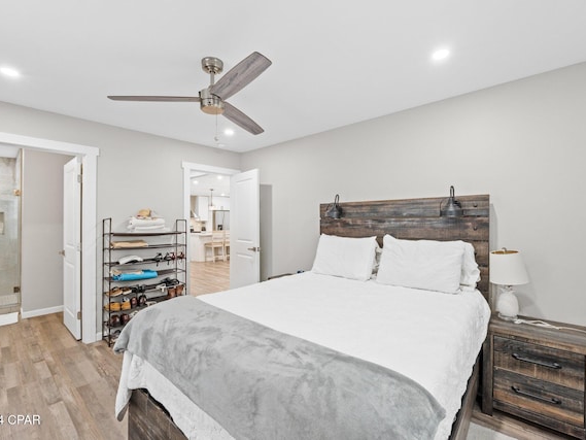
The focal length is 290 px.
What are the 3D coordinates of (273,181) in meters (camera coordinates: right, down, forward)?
(-0.31, -0.60, 4.54)

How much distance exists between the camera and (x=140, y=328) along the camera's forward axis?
1.77 metres

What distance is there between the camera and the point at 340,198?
12.0 ft

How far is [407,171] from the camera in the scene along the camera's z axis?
3.07m

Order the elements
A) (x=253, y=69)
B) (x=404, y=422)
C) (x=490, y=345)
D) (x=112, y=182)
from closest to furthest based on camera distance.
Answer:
(x=404, y=422), (x=253, y=69), (x=490, y=345), (x=112, y=182)

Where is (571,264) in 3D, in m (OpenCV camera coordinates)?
(2.12, 0.34, 2.18)

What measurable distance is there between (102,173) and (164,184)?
75cm

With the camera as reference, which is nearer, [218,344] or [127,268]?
[218,344]

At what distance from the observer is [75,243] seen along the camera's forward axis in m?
3.52

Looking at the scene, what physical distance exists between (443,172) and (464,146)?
291 millimetres

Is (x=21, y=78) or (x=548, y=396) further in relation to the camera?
(x=21, y=78)

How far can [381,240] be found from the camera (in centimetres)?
314

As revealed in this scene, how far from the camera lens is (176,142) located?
419cm

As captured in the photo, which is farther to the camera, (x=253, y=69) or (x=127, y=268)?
(x=127, y=268)

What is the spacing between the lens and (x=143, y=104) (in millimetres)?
2947

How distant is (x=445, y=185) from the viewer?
281cm

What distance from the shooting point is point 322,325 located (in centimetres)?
164

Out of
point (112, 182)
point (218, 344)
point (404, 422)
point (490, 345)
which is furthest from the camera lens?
point (112, 182)

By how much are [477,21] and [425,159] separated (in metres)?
1.36

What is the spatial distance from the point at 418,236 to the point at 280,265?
2161mm

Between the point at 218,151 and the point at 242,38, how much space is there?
117 inches

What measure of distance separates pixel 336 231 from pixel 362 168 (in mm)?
824

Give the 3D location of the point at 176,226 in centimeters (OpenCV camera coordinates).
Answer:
(-168, 9, 416)
